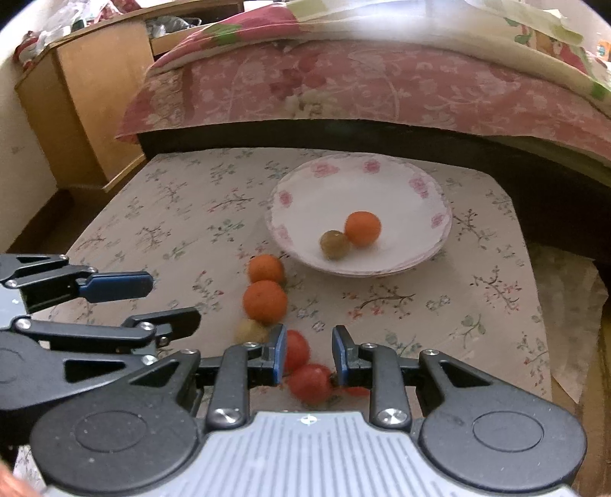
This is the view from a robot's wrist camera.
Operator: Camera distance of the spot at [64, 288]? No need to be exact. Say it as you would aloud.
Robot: twelve centimetres
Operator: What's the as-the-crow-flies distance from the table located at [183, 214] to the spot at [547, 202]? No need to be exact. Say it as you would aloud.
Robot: fifty-three centimetres
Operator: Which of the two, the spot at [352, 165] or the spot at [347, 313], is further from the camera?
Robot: the spot at [352, 165]
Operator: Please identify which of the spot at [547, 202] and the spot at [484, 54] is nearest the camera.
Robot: the spot at [484, 54]
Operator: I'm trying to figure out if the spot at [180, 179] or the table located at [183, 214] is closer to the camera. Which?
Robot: the table located at [183, 214]
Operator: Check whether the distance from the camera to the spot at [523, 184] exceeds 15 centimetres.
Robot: yes
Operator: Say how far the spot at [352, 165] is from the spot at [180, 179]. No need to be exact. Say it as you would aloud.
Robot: twenty-six centimetres
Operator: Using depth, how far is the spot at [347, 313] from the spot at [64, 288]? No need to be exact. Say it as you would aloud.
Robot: twenty-one centimetres
